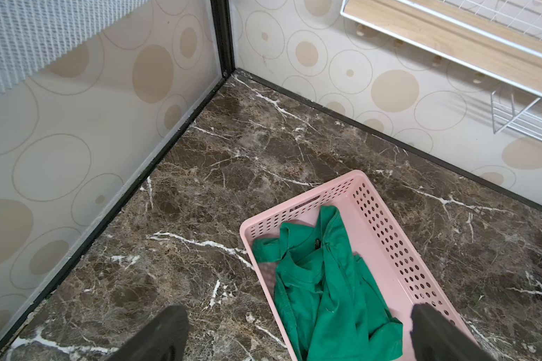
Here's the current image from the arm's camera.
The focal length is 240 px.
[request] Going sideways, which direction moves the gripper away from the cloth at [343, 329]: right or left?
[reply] left
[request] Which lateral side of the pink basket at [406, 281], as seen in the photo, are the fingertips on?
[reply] left
